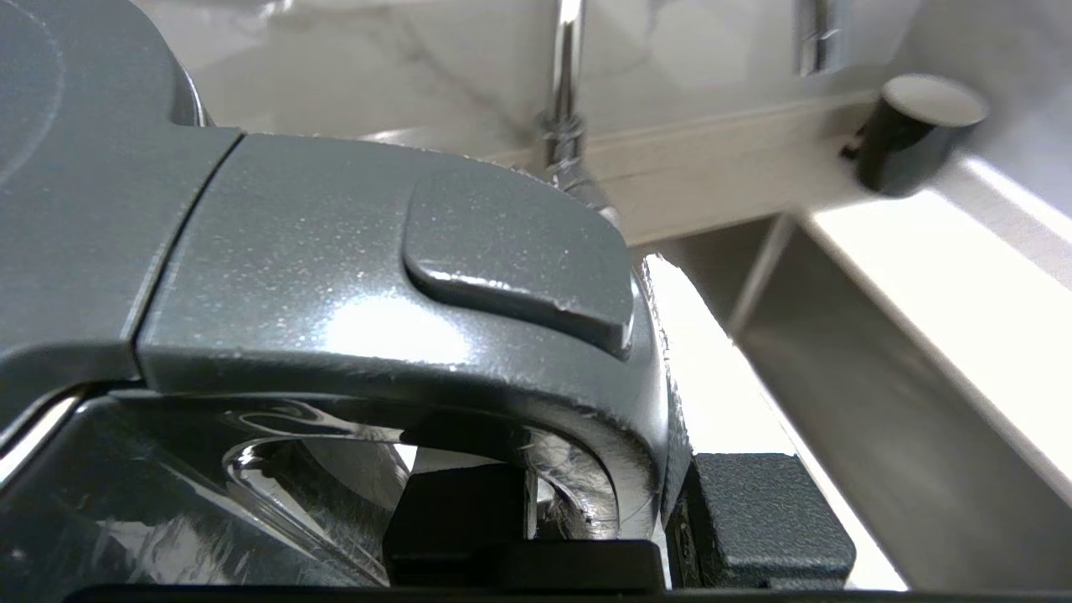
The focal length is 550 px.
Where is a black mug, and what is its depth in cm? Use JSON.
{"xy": [909, 125], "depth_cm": 51.0}
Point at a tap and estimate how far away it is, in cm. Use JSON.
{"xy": [564, 91], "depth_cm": 41.9}
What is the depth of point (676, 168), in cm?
57.3
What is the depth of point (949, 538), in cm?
48.0
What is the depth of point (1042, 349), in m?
0.45
